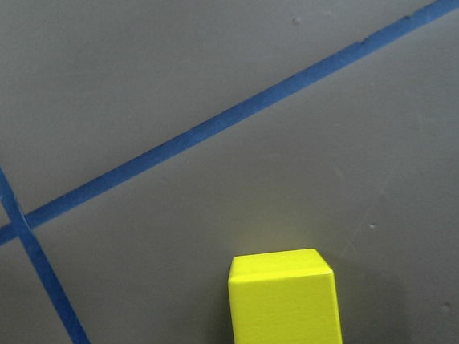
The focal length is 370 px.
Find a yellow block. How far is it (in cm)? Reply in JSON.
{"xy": [283, 303], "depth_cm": 17.4}
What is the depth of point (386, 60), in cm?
22.1
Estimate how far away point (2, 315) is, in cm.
22.7
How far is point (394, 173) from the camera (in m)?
0.22
